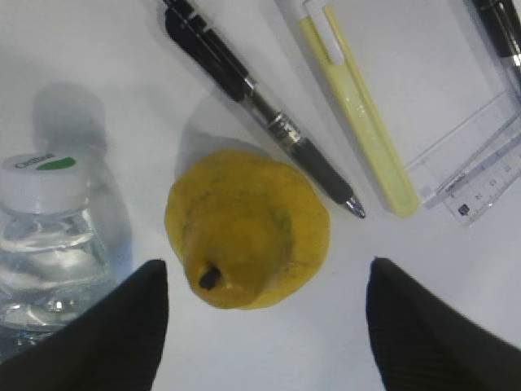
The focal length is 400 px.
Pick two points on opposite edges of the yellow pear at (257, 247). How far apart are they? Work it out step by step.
Real size ≈ 7.1 cm
Edge pixels: (214, 152), (282, 300)
Size in pixels = √((282 − 214)² + (300 − 152)²) = 163 px
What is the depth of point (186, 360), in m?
0.242
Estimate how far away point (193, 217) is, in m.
0.149
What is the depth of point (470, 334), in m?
0.080
